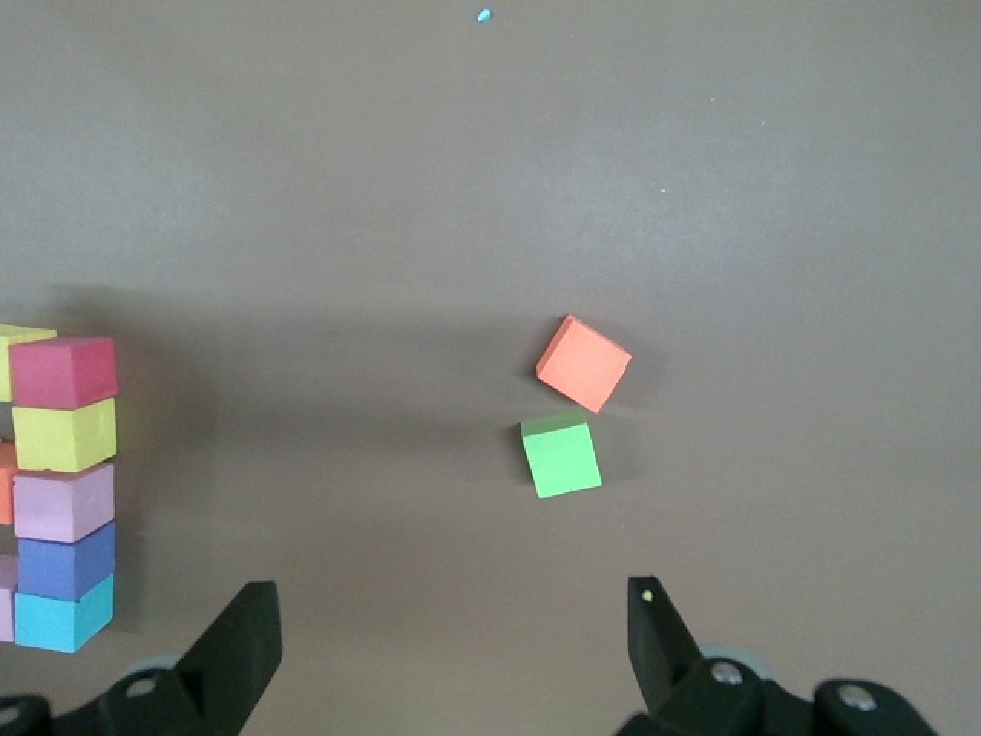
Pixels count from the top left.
**Question:** With the origin at the green cube at (x=557, y=440) and x increasing to the right in the image, is the yellow cube at (x=59, y=440)'s x coordinate positive or negative?
A) positive
B) negative
**Answer:** B

**Question:** Would shifting the green cube at (x=557, y=440) to the left, in the camera's view, reduce its clearance from the pink block at (x=63, y=371)?
A) yes
B) no
**Answer:** A

**Question:** Horizontally in the camera view, the space between the orange block at (x=584, y=364) and the yellow cube at (x=59, y=440) lies on which side of the orange block at (x=584, y=364), right or left?
A) left
B) right
**Answer:** A

**Question:** Which side of the orange block at (x=584, y=364), right or left from the camera's view, can a gripper come in from sideways with no risk of bumping the pink block at (x=63, y=371)?
A) right
B) left
**Answer:** A

